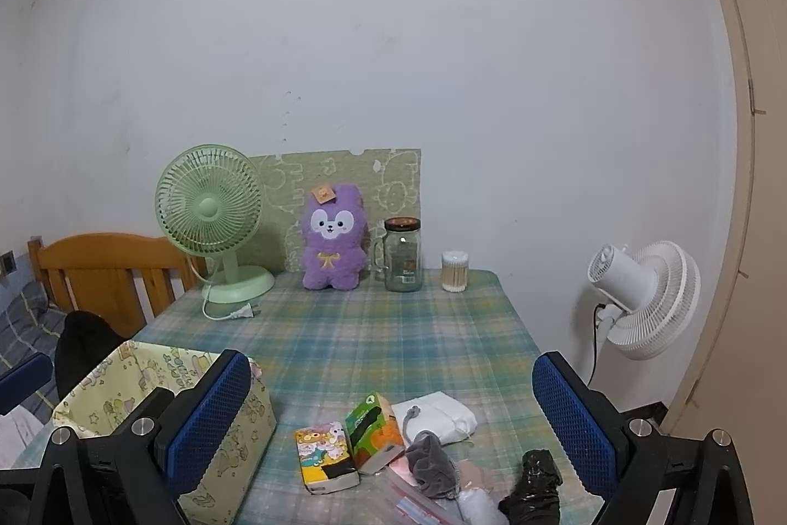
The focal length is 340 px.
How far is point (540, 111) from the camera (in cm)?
66.9
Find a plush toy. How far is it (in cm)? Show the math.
Pixel: (334, 259)
Opposite edges: (305, 237), (362, 237)
Size in pixels = 362 - 305 = 57 px
Actual size: about 12.0 cm
Distance from the camera = focal length * actual size / size in pixels = 340 * 12.0 / 57 = 71.6 cm
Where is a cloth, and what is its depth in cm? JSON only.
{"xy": [325, 348], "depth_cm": 49.8}
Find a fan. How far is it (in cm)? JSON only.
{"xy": [208, 199], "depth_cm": 53.4}
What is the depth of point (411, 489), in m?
0.24
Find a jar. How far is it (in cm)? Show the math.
Pixel: (401, 242)
Opposite edges: (395, 217), (398, 291)
Size in pixels = sqrt((398 - 395)^2 + (291 - 217)^2) = 74 px
Actual size: about 14.9 cm
Distance from the camera = focal length * actual size / size in pixels = 340 * 14.9 / 74 = 68.5 cm
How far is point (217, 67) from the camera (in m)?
0.64
